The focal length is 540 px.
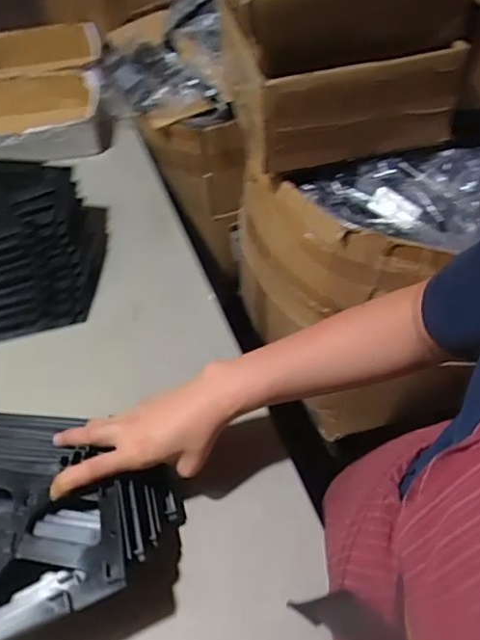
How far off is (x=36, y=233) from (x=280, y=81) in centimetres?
36.0

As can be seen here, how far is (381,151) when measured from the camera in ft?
2.282

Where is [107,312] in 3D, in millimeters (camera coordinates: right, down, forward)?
(-183, -10, 742)

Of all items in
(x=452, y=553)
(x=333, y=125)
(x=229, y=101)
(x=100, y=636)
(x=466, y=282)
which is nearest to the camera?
(x=452, y=553)

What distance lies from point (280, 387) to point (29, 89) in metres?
0.783

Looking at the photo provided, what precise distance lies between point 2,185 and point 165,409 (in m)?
0.458

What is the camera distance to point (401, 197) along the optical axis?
679 mm

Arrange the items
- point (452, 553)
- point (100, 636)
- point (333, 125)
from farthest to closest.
point (333, 125)
point (100, 636)
point (452, 553)

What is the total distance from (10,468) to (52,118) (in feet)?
2.429

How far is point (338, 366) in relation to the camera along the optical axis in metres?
0.506

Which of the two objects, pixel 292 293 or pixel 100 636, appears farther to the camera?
pixel 292 293

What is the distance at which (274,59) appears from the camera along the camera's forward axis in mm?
622

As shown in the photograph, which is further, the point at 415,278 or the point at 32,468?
the point at 415,278

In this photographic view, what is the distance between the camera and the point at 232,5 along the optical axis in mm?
787

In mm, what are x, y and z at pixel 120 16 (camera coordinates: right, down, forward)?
(-294, -748, 1323)

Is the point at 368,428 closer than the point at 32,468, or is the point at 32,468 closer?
the point at 32,468

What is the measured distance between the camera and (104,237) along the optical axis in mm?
791

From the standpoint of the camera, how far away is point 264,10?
0.549 metres

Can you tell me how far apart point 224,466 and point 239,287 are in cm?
57.2

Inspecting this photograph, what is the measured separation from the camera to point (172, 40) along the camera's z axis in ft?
3.201

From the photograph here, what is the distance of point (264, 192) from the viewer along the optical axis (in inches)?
27.65

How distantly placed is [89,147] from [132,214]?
145 mm

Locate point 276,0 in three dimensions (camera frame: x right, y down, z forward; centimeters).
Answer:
(3.6, -31.8, 53.6)
